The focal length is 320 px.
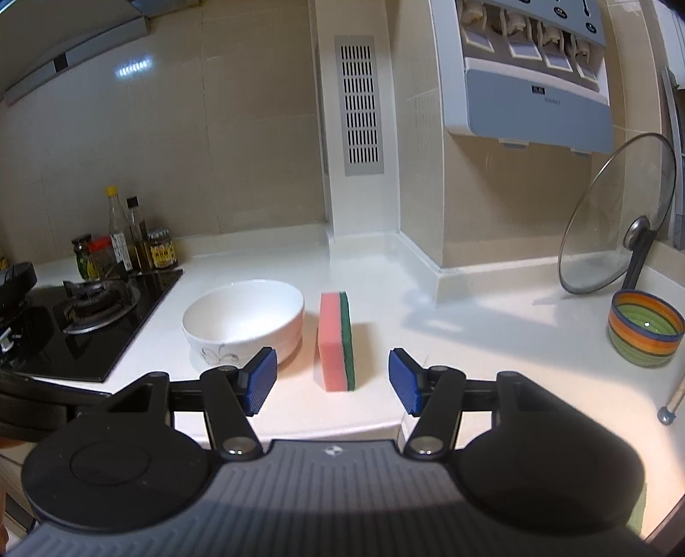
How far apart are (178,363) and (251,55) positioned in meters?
0.69

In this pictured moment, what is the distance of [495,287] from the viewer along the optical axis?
0.48m

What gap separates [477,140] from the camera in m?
0.39

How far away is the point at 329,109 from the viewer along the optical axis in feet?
1.86

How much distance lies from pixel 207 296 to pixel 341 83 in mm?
468

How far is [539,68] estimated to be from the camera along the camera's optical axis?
298 millimetres

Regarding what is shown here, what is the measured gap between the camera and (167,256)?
711 mm

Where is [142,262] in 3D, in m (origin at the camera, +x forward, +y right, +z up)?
(0.701, -0.475, 0.035)

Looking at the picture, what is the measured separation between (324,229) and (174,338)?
46.7 centimetres

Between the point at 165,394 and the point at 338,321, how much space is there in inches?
10.64

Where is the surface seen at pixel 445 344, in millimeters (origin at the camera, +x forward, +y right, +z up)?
(393, 150, -89)

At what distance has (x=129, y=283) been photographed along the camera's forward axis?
654 millimetres

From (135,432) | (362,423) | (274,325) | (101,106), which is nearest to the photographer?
(135,432)

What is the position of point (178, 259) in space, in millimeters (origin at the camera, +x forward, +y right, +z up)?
(782, -407, 45)

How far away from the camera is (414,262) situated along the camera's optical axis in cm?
56.2

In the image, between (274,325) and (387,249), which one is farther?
(387,249)

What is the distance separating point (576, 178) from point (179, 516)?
642 mm

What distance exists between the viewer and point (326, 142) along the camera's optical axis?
23.36 inches

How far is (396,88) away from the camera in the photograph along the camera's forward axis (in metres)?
0.54

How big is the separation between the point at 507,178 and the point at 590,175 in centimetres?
21.8

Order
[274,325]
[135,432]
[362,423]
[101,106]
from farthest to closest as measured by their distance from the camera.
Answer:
1. [101,106]
2. [274,325]
3. [362,423]
4. [135,432]

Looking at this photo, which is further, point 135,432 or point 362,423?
point 362,423

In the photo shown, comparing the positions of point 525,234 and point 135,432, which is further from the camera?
point 525,234
